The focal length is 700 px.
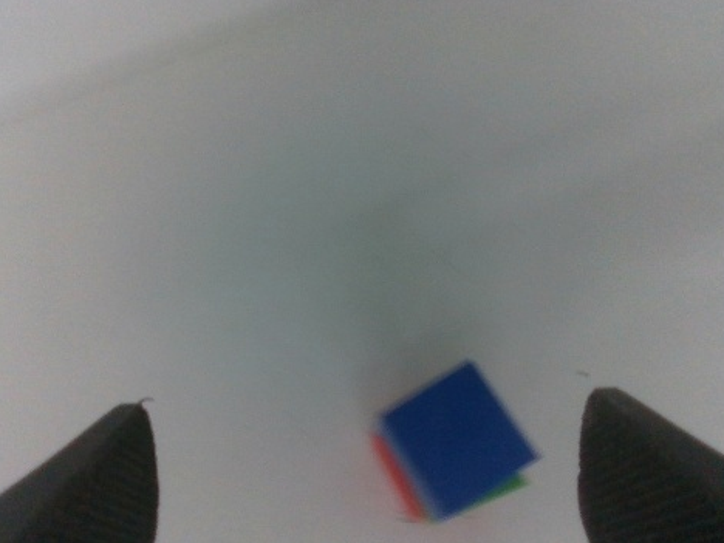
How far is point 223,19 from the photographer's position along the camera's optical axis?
52.6 centimetres

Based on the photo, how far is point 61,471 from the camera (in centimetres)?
9.2

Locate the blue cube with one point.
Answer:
[457,437]

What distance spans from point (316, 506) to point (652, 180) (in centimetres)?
32.5

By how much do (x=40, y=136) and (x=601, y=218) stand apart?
40.5 cm

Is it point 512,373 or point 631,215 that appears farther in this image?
point 631,215

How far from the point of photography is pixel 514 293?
0.475m

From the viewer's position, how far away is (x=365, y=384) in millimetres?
449

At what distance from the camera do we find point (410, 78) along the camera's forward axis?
0.536 meters

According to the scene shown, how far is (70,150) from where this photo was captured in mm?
503

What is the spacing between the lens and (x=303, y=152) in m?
0.510

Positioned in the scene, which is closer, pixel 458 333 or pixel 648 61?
pixel 458 333

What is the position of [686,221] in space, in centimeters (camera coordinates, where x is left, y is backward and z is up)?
(-22.6, -49.7, 3.5)

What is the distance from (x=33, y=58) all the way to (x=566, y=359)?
16.37 inches

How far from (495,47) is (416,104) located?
3.20 inches

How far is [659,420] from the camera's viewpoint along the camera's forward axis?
4.16 inches

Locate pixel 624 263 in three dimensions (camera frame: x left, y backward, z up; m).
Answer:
(-0.179, -0.485, 0.005)
